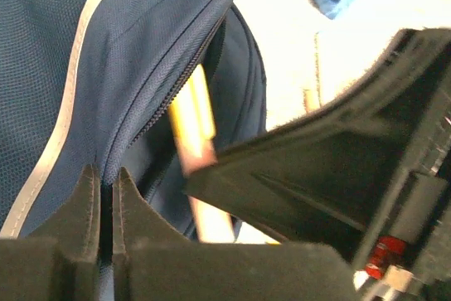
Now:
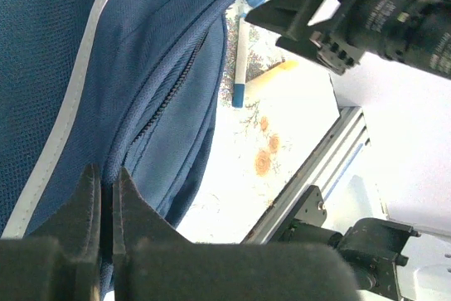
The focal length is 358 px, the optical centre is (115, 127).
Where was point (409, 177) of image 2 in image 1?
out of view
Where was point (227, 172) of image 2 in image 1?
hidden
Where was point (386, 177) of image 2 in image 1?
out of view
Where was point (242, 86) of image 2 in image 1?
hidden
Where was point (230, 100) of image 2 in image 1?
hidden
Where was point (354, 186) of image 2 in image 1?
out of view
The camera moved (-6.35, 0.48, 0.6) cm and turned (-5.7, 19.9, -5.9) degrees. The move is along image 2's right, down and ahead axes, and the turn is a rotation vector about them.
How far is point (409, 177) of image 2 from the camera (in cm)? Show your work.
In image 1: out of view, so can't triangulate
Estimated depth ≈ 68.0 cm
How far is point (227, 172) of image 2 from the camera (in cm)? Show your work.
In image 1: hidden, so can't triangulate
Estimated depth ≈ 46.5 cm
